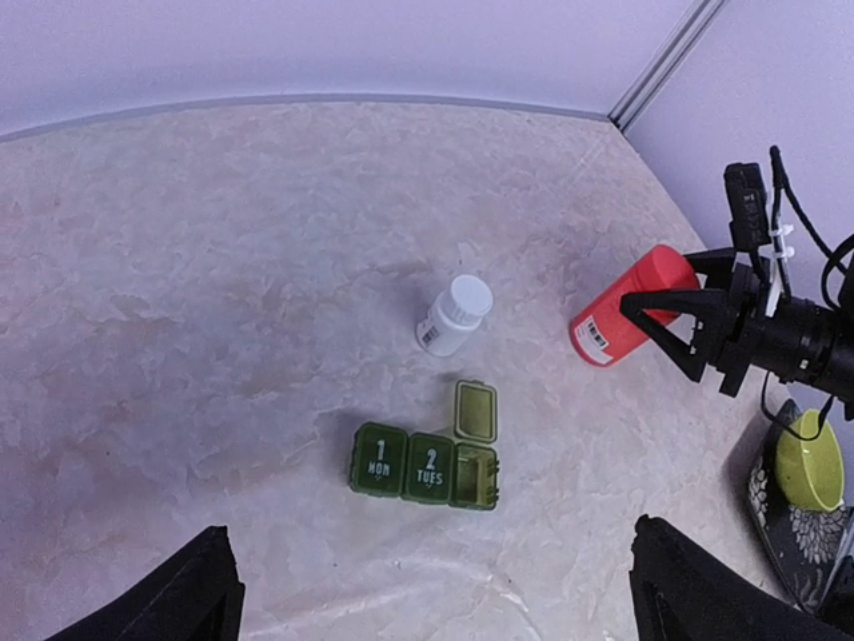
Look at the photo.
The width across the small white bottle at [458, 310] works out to 3.0 cm.
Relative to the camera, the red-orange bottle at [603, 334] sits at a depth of 35.4 cm.
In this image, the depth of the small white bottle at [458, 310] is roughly 28.5 cm.
